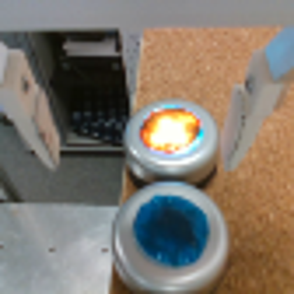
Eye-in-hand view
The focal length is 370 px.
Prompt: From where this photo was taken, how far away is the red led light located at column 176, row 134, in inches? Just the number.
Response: 10.0

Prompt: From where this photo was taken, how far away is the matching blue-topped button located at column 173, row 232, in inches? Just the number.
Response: 8.1

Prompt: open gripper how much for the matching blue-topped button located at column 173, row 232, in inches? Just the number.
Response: 1.6

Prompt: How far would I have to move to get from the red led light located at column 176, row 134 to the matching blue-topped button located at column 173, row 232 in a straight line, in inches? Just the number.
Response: 3.0

